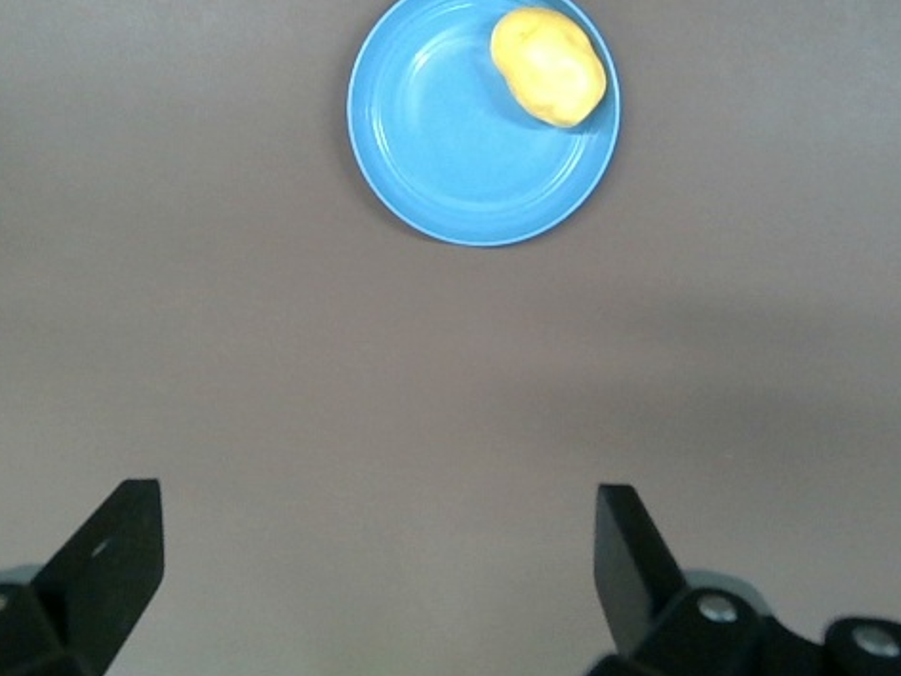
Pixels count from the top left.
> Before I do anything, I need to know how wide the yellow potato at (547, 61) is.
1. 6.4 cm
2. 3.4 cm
1.
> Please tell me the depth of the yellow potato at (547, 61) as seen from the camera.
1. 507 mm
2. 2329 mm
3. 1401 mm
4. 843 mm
1.
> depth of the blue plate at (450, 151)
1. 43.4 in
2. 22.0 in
2.
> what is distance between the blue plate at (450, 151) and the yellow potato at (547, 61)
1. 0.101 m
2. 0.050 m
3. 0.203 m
1.
